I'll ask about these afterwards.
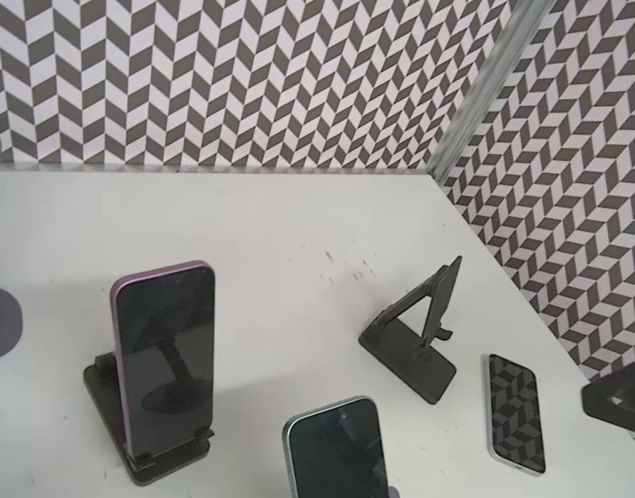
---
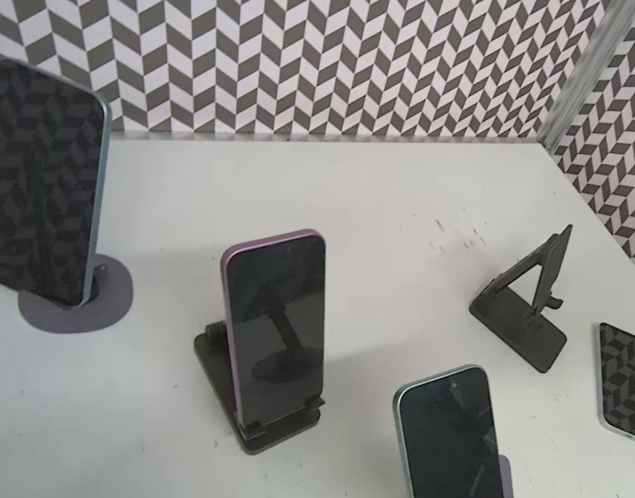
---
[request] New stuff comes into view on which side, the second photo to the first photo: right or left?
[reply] Right
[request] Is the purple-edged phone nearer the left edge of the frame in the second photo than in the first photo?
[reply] No
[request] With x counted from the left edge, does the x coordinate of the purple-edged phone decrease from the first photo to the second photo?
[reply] No
